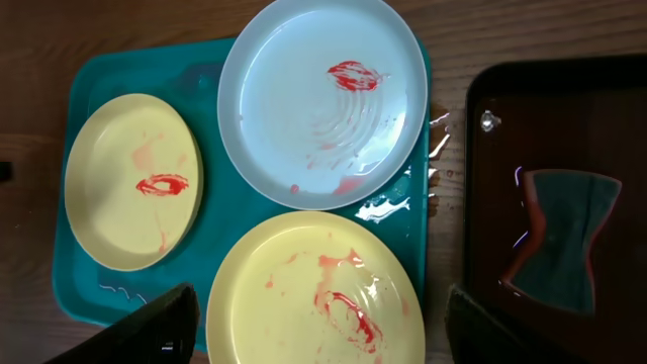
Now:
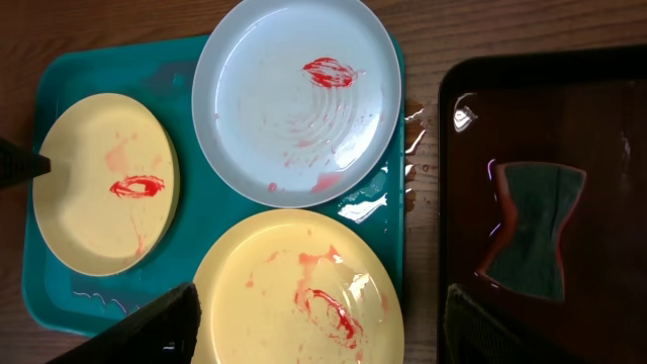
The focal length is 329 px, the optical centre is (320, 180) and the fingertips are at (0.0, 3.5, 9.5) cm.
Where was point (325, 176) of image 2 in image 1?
[347, 179]
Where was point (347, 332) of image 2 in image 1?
[366, 336]
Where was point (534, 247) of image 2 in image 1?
[563, 258]
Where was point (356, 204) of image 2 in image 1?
[378, 208]
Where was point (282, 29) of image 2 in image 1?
[308, 32]
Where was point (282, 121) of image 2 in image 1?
[306, 124]
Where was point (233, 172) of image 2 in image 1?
[255, 173]
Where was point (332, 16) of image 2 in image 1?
[358, 19]
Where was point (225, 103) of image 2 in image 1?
[250, 105]
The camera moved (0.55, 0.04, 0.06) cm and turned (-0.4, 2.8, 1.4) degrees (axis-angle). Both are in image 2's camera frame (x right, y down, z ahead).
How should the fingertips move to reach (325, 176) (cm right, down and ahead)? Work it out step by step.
Same point in image 1: (347, 179)
Lens distortion: small
Corrected for the turn = (347, 179) rotated by (0.4, -2.8, -1.4) degrees = (331, 176)
Disparity in x = 331 - 325 = 6 px, too small to triangulate
Depth: about 28.2 cm
Right of the camera = (x - centre x) * depth / focal length = (325 - 320) * 28.2 / 329 = 0.4 cm
Down from the camera = (y - centre y) * depth / focal length = (176 - 180) * 28.2 / 329 = -0.3 cm
Offset = (right, down, depth) - fingertips = (0.4, -0.3, 28.2) - (0.0, 3.5, 9.5) = (0.4, -3.8, 18.7) cm
Between the fingers? no
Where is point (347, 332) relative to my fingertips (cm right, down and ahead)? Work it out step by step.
Same point in image 1: (366, 336)
Lens distortion: small
Corrected for the turn = (366, 336) rotated by (0.4, -2.8, -1.4) degrees = (353, 331)
Disparity in x = 353 - 347 = 6 px, too small to triangulate
Depth: about 26.1 cm
Right of the camera = (x - centre x) * depth / focal length = (347 - 320) * 26.1 / 329 = 2.1 cm
Down from the camera = (y - centre y) * depth / focal length = (332 - 180) * 26.1 / 329 = 12.1 cm
Offset = (right, down, depth) - fingertips = (2.1, 12.1, 26.1) - (0.0, 3.5, 9.5) = (2.1, 8.6, 16.6) cm
Between the fingers? no
